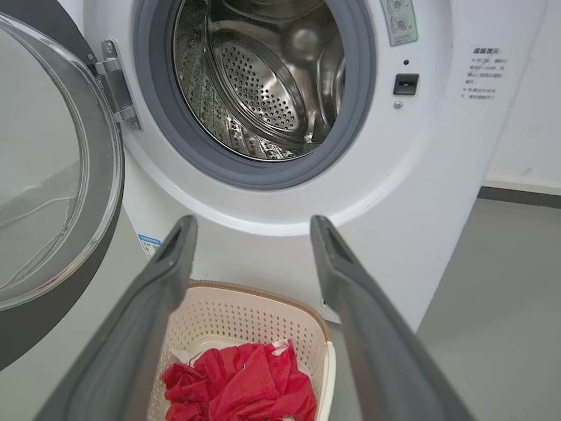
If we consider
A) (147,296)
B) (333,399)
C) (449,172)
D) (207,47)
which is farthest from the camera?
(207,47)

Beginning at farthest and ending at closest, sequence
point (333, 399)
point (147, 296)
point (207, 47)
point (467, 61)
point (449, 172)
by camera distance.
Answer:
point (207, 47) → point (333, 399) → point (449, 172) → point (467, 61) → point (147, 296)

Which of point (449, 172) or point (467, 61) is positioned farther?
point (449, 172)

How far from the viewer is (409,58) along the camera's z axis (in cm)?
30.9

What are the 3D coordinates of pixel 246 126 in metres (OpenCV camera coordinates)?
(-0.094, -0.227, 0.771)

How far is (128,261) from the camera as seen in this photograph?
794mm

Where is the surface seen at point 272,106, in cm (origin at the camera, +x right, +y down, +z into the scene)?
(-2.5, -27.9, 77.2)

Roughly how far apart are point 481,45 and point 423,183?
0.488 ft

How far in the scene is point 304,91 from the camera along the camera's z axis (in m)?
0.734

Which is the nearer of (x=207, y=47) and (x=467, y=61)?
(x=467, y=61)

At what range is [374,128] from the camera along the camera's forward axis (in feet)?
1.188

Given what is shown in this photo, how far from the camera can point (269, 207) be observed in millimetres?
486

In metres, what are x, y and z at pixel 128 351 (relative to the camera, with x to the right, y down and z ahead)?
(-0.034, 0.032, 0.062)

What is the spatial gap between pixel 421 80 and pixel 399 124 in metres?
0.051

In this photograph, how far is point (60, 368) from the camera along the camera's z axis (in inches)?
21.42

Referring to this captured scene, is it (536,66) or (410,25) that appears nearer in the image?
(410,25)

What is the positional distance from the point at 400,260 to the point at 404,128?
0.647ft

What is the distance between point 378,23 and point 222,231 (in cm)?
38.9

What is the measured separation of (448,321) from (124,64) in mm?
774

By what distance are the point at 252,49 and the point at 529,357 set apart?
0.868 m

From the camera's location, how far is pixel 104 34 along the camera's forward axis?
396mm

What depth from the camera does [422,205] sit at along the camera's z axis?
38.2 cm

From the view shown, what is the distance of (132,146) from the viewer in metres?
0.501
